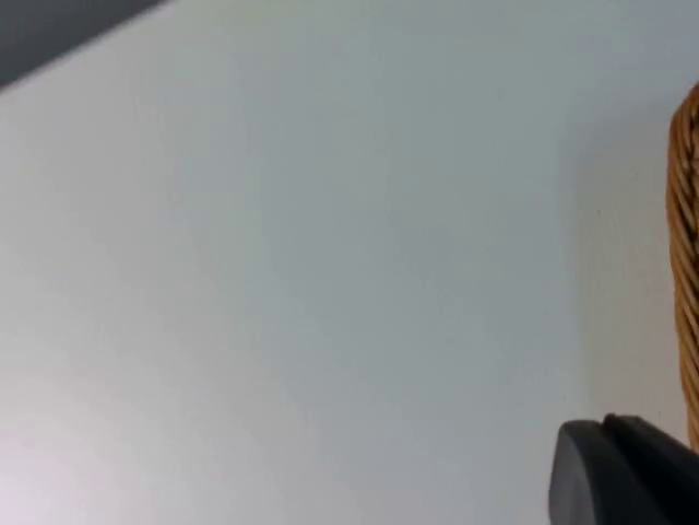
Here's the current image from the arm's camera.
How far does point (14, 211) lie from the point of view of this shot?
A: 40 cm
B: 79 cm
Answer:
A
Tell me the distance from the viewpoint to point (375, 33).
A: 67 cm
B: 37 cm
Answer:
B
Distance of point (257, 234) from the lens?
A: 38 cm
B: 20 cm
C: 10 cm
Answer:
A
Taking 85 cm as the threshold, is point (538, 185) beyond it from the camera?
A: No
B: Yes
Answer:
A
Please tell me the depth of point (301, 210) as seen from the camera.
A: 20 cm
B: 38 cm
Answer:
B
